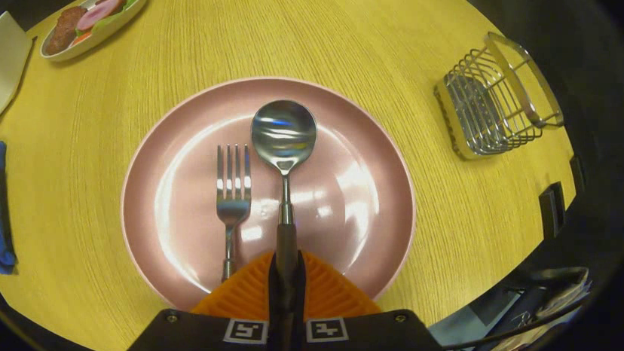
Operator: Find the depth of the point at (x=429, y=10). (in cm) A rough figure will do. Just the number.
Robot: 30
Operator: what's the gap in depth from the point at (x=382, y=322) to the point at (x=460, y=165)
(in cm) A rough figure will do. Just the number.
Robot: 14
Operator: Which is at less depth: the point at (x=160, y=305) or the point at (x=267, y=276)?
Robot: point at (x=267, y=276)
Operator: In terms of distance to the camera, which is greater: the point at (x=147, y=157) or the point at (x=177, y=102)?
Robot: point at (x=177, y=102)
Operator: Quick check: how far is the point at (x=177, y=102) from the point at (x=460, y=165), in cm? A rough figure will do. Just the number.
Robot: 27
